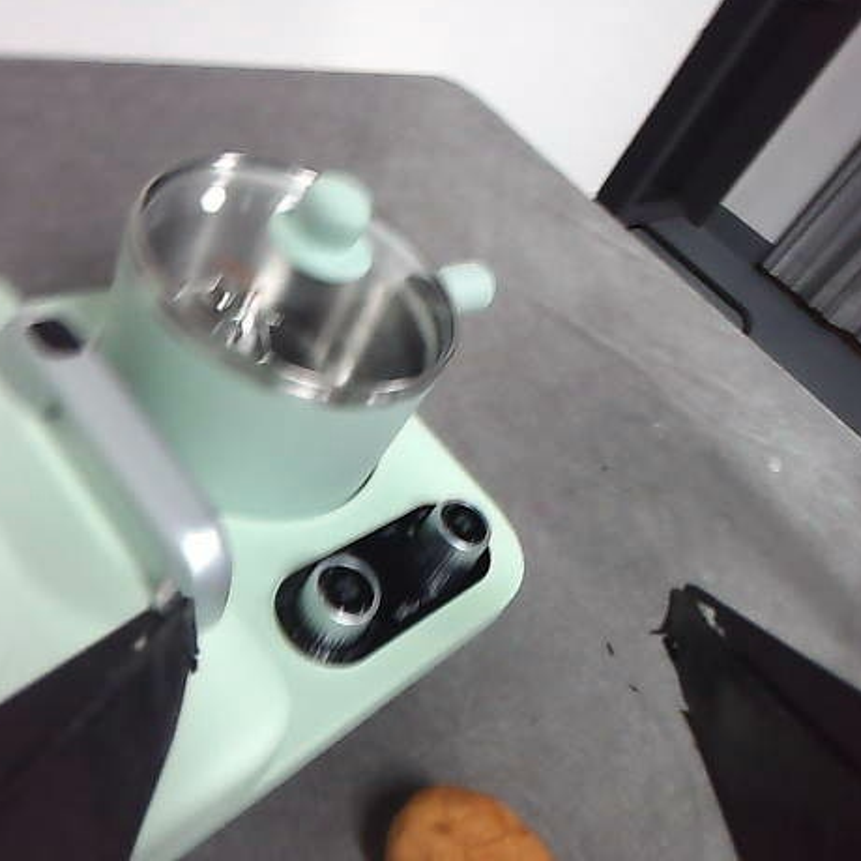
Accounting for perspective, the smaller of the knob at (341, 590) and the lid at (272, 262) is the knob.
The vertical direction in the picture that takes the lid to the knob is down.
